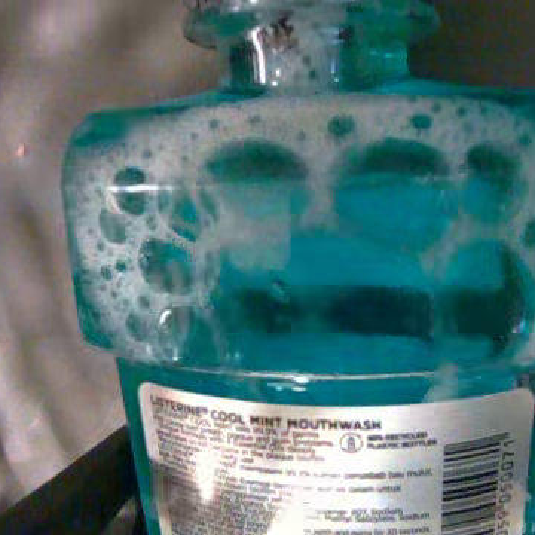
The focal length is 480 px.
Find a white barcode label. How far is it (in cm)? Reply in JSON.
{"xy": [268, 468], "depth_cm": 5.9}
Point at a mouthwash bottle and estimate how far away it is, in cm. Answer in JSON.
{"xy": [333, 214], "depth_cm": 5.2}
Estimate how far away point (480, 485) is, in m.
0.062
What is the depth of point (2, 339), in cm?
11.6
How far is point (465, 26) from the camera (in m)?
0.086
